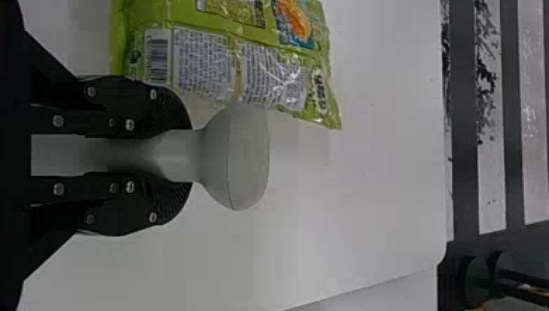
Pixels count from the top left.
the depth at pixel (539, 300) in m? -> Roughly 1.62 m from the viewpoint.
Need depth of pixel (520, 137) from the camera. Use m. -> Depth: 2.42 m.
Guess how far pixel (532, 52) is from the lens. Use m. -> It's 2.62 m away.
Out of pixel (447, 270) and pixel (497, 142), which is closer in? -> The nearer one is pixel (447, 270).
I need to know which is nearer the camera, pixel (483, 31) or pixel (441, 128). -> Pixel (441, 128) is closer.
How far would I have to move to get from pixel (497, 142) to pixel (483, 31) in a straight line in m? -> Around 0.83 m.
